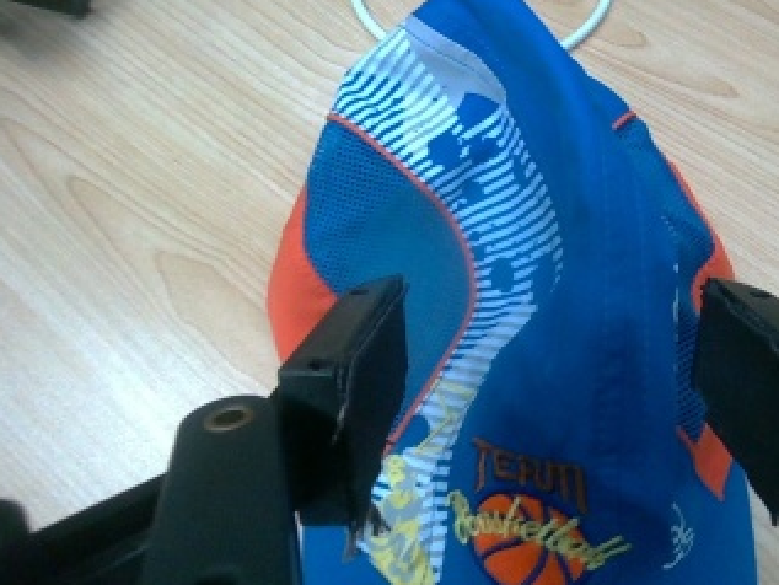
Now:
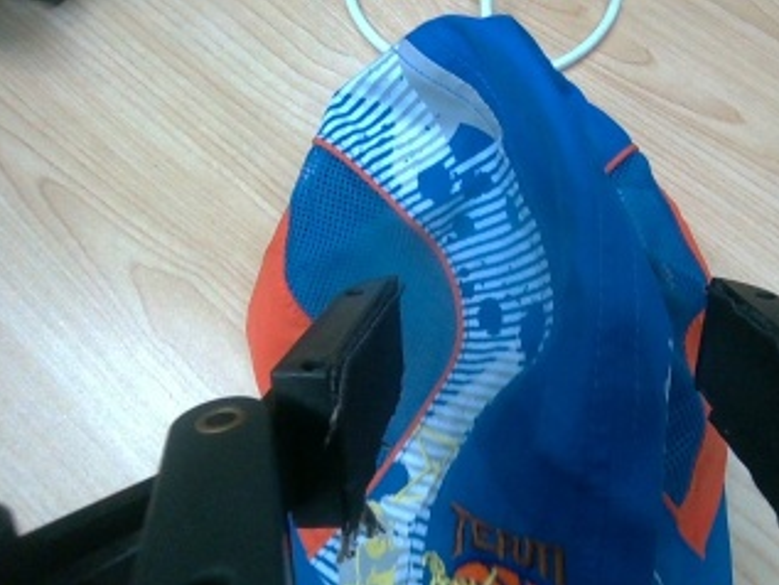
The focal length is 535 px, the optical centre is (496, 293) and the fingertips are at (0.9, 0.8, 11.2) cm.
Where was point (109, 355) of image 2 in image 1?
[136, 337]
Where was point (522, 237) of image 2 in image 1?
[529, 194]
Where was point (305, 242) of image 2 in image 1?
[323, 212]
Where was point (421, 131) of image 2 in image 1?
[429, 102]
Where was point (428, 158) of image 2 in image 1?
[437, 127]
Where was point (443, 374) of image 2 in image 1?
[458, 333]
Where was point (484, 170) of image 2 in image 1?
[490, 136]
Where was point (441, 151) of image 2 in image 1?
[449, 119]
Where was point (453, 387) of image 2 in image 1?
[468, 342]
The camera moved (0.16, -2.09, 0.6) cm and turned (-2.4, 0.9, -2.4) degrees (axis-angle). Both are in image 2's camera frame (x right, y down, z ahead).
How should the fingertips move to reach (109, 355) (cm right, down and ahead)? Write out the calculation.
Match in image 1: (136, 337)
Lens distortion: small
Corrected for the turn = (136, 337) rotated by (2.4, -0.9, 2.4) degrees = (123, 299)
Shift in y = 299 − 355 = -56 px
Pixels from centre = 299 − 293 = 6 px
Depth = (focal length × move down − pixels from centre × move ahead) ÷ shift = (535 × (-2.09) − 6 × 0.6) ÷ (-56) = (-1118.15 − 3.6) ÷ (-56) = -1121.75 ÷ (-56) = 20.0 cm
Right of the camera = (x − centre x) × depth ÷ focal length = (109 − 496) × 20.0 ÷ 535 = -14.5 cm
Down from the camera = (y − centre y) × depth ÷ focal length = (355 − 293) × 20.0 ÷ 535 = 2.3 cm
Offset = (right, down, depth) − fingertips = (-14.5, 2.3, 20.0) − (0.9, 0.8, 11.2) = (-15.4, 1.5, 8.8) cm
Between the fingers? no
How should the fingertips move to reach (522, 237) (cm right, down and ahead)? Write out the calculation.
Match in image 1: (529, 194)
Lens distortion: small
Corrected for the turn = (529, 194) rotated by (2.4, -0.9, 2.4) degrees = (525, 172)
Shift in y = 172 − 237 = -65 px
Pixels from centre = 172 − 293 = -121 px
Depth = (focal length × move down − pixels from centre × move ahead) ÷ shift = (535 × (-2.09) − (-121) × 0.6) ÷ (-65) = (-1118.15 − (-72.6)) ÷ (-65) = -1045.55 ÷ (-65) = 16.1 cm
Right of the camera = (x − centre x) × depth ÷ focal length = (522 − 496) × 16.1 ÷ 535 = 0.8 cm
Down from the camera = (y − centre y) × depth ÷ focal length = (237 − 293) × 16.1 ÷ 535 = -1.7 cm
Offset = (right, down, depth) − fingertips = (0.8, -1.7, 16.1) − (0.9, 0.8, 11.2) = (-0.1, -2.5, 4.9) cm
Between the fingers? no
